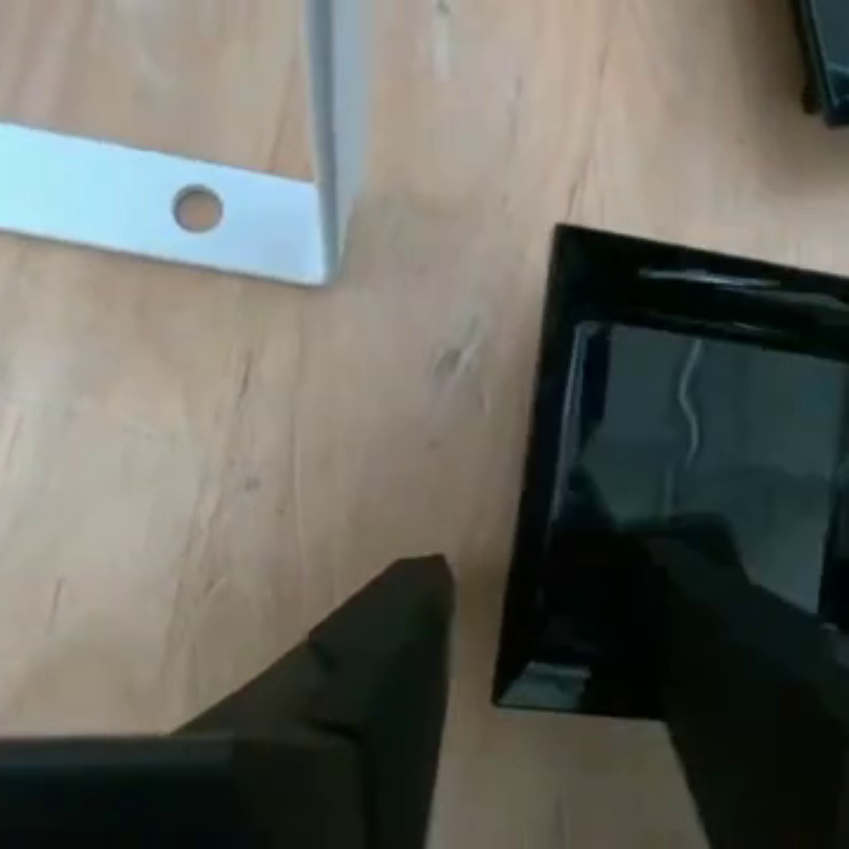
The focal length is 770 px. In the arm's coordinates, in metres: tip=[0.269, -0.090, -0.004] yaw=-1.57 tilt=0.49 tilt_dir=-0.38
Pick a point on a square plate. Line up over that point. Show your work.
Square plate: at (744, 482)
Spot straight below the gripper: (536, 564)
Error right in the image ≈ 0.027 m
Error up in the image ≈ 0.011 m
Image right, in the arm's axes = (cos(yaw), sin(yaw)) = (cos(-1.57), sin(-1.57)) = (0.001, -1.000)
Image up, in the arm's axes = (-sin(yaw), cos(yaw)) = (1.000, 0.001)
Move = error right × image right + error up × image up = 0.027 × (0.001, -1.000) + 0.011 × (1.000, 0.001) = (0.011, -0.027) m
New position = tip + move = (0.269, -0.090) + (0.011, -0.027) = (0.280, -0.117) m
Distance to move = √(0.011² + (-0.027)²) = 0.029 m
Lined up already (within 0.02 m)? 0.029 ≥ 0.02, so no
